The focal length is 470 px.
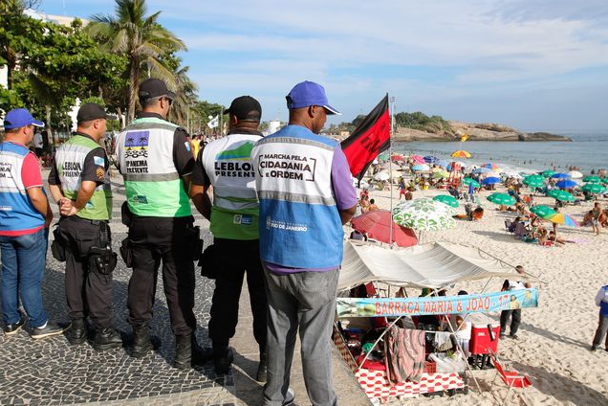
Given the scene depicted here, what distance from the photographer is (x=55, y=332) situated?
3.97 m

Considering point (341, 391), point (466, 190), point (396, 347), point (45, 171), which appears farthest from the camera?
point (466, 190)

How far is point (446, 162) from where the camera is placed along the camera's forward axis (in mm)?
56514

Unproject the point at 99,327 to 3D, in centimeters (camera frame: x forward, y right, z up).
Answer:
(368, -161, -98)

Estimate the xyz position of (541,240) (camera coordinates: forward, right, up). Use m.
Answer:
(17.82, 8.98, -1.43)

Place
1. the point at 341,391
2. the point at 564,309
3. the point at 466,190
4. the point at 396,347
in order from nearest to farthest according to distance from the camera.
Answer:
the point at 341,391
the point at 396,347
the point at 564,309
the point at 466,190

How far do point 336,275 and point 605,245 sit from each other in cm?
1925

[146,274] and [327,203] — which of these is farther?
[146,274]

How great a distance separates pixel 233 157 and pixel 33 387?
2.07m

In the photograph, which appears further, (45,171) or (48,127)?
(48,127)

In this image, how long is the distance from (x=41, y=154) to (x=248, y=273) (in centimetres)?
2210

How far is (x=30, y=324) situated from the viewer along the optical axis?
3952mm

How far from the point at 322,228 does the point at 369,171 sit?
4498cm

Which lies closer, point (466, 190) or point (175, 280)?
point (175, 280)

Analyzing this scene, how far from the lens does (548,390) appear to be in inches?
290

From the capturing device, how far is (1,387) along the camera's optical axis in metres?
3.14

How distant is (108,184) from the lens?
12.3 feet

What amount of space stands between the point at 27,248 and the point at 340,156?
292 centimetres

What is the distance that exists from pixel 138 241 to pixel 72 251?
0.81m

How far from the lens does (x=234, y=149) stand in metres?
3.00

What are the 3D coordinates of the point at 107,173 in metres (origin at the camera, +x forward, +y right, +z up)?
(3.77, -1.59, 0.24)

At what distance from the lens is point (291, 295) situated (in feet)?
8.57

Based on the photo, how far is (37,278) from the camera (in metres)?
3.94
